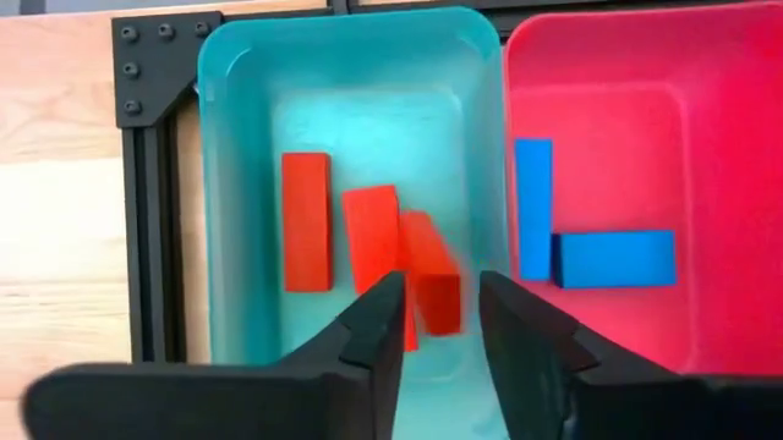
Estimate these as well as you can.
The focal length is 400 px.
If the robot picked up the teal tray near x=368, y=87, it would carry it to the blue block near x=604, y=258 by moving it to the right in the frame.
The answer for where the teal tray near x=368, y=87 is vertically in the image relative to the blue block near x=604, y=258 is up.
